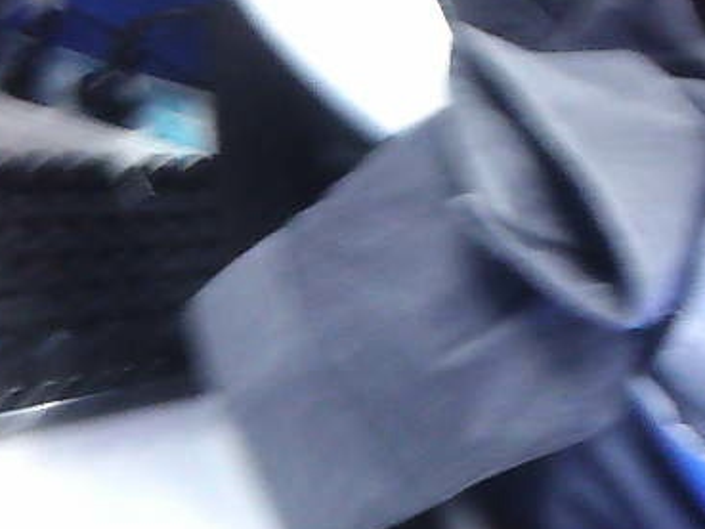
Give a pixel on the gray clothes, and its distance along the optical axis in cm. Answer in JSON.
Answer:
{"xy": [465, 287], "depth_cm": 28.4}

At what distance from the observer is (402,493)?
12.45 inches

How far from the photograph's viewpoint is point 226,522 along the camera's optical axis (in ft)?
1.151

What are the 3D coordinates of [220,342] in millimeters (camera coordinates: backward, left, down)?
(-368, 55, 33)

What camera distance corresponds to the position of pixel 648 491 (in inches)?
12.51

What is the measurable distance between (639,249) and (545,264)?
1.08 inches

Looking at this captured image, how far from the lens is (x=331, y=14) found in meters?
0.323

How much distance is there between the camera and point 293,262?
1.100 ft

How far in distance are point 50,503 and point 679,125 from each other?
25.9cm

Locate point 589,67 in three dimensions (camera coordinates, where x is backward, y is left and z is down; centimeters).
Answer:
(-29.6, -8.2, -6.8)

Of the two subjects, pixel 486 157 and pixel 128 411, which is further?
pixel 128 411

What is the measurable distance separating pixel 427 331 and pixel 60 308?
0.162 m

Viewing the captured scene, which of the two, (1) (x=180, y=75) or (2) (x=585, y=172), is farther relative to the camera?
(1) (x=180, y=75)

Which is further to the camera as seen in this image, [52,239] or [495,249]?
[52,239]

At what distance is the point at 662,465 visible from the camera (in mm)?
311

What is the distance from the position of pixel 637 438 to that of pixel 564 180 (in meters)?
0.106

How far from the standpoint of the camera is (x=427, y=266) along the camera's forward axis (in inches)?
11.50

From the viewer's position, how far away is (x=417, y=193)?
29.4 cm
